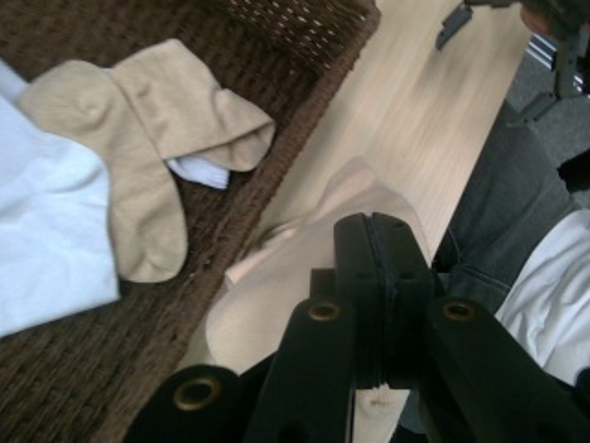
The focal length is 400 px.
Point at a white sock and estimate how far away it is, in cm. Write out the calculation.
Position in the image: (24, 179)
Edge pixels: (3, 64), (50, 320)
Span in the image = √((50 - 3)² + (320 - 64)²) = 260 px
True span ≈ 18.0 cm
Depth = focal length × true span / span in the image = 400 × 18.0 / 260 = 27.7 cm
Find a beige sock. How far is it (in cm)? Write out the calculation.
Position in the image: (72, 100)
Edge pixels: (54, 70), (173, 274)
Span in the image = √((173 - 54)² + (274 - 70)²) = 236 px
True span ≈ 16.2 cm
Depth = focal length × true span / span in the image = 400 × 16.2 / 236 = 27.5 cm
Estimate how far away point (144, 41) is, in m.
0.316
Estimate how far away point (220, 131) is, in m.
0.300
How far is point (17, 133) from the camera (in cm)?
26.3
